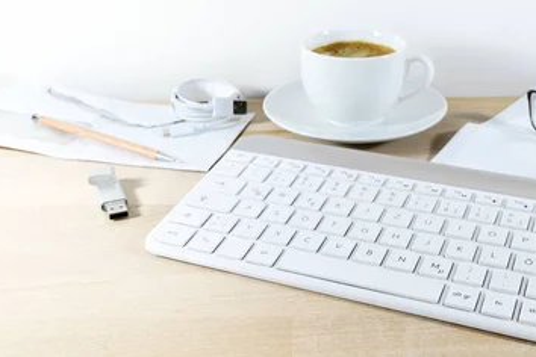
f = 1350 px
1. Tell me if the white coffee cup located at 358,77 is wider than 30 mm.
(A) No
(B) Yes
(B)
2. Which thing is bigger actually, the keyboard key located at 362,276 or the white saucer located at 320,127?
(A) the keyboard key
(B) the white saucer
(B)
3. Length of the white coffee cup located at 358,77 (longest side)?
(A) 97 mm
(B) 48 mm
(A)
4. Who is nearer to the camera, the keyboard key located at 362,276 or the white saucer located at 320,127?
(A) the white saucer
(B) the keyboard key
(B)
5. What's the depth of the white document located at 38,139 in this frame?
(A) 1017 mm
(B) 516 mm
(A)
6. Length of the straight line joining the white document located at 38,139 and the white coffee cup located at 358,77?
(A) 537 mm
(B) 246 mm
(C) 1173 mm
(B)
